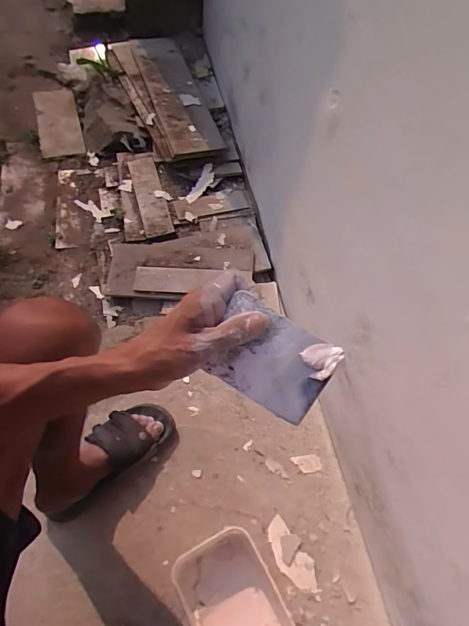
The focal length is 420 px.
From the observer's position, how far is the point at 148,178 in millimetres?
1223

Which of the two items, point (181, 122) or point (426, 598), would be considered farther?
point (181, 122)

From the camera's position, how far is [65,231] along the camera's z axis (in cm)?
117.6

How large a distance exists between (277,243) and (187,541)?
696 millimetres

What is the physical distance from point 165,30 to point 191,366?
5.932 ft

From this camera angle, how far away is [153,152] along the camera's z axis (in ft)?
4.222

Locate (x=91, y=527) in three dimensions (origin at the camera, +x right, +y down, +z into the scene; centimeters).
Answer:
(-26.1, 38.9, 75.5)

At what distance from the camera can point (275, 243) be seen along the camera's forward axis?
1082mm

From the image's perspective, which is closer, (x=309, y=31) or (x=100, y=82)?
(x=309, y=31)

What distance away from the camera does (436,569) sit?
21.78 inches

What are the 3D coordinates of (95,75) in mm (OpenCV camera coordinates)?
(-514, -876, 1533)

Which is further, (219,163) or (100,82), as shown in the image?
(100,82)

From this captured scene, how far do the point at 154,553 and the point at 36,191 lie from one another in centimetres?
107.0

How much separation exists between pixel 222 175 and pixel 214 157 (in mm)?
57

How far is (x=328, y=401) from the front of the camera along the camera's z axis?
81.7 centimetres

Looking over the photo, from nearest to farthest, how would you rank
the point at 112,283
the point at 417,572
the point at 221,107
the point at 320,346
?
the point at 320,346
the point at 417,572
the point at 112,283
the point at 221,107

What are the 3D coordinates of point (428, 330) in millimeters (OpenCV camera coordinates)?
(234, 21, 500)

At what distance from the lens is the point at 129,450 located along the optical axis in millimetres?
767

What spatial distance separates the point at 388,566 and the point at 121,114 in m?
1.464

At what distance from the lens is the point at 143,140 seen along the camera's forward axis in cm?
133.5

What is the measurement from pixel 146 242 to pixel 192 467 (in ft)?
1.967

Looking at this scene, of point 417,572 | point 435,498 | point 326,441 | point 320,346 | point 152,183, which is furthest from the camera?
point 152,183

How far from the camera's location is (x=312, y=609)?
70.0cm
